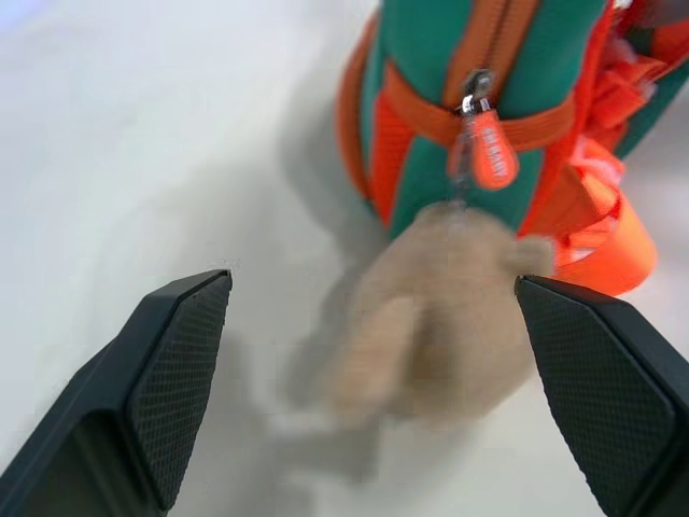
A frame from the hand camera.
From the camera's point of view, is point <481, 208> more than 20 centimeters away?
no
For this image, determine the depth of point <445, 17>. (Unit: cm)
10.3 centimeters
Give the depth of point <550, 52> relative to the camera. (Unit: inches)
4.1 inches
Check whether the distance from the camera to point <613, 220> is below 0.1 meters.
no
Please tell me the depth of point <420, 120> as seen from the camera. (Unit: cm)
12.3 centimeters
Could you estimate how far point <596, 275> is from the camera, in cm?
16.4 centimeters
